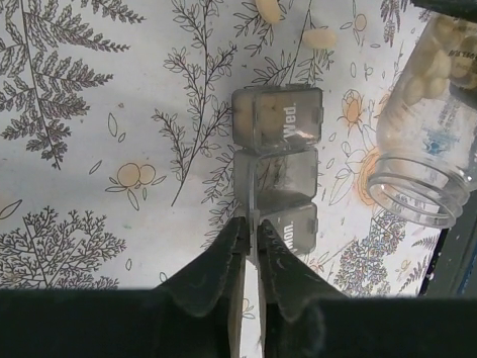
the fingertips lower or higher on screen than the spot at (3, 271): higher
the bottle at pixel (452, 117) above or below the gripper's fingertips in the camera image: above
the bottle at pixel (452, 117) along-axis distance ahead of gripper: 2.7cm
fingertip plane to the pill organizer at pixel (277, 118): 4.9cm
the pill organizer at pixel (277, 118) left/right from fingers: right by 1.1cm
